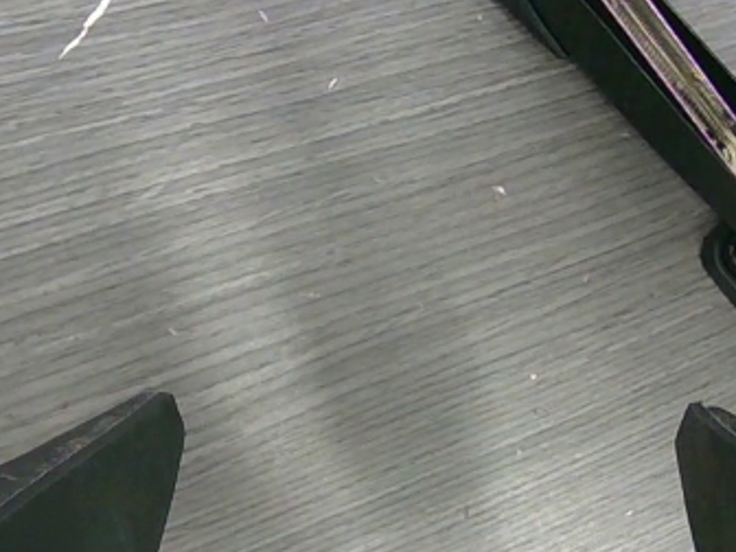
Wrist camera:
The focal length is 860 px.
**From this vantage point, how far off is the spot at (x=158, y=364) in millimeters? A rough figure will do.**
213 millimeters

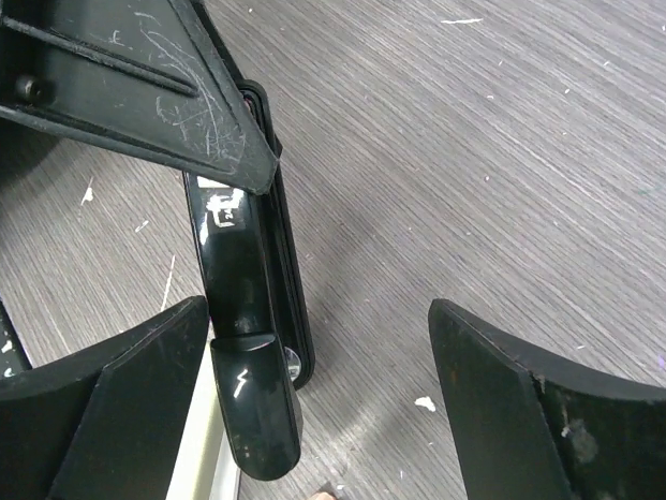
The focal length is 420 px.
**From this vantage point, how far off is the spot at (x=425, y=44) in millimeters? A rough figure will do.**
281 millimeters

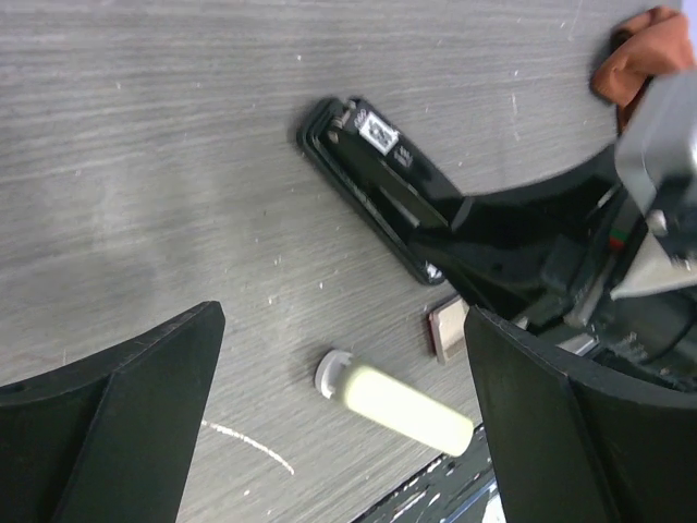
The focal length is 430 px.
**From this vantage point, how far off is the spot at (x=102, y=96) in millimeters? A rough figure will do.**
185 millimeters

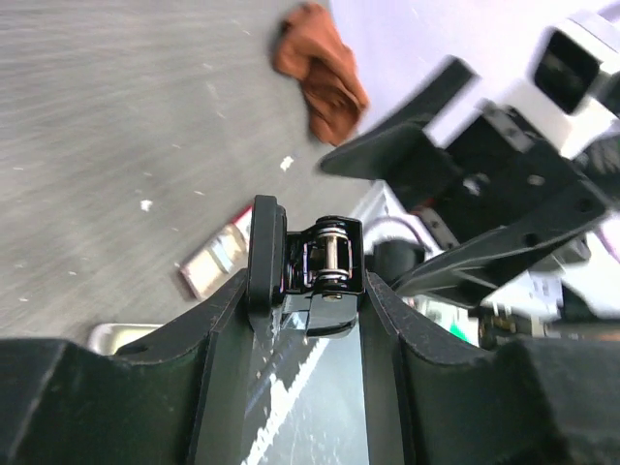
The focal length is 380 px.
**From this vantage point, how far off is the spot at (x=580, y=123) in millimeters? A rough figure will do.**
229 millimeters

